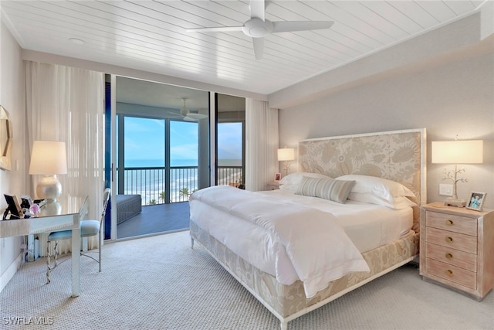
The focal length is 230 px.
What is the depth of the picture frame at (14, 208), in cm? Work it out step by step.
Edge pixels: (12, 195), (12, 219)
Physical size ≈ 18.7 cm
Size in pixels = 219 − 195 = 24 px
Distance = focal length × physical size ÷ size in pixels = 230 × 18.7 ÷ 24 = 179.2 cm
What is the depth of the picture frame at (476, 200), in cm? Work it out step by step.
Edge pixels: (479, 191), (473, 210)
Physical size ≈ 17.6 cm
Size in pixels = √((479 − 473)² + (210 − 191)²) = 20 px
Distance = focal length × physical size ÷ size in pixels = 230 × 17.6 ÷ 20 = 202.4 cm
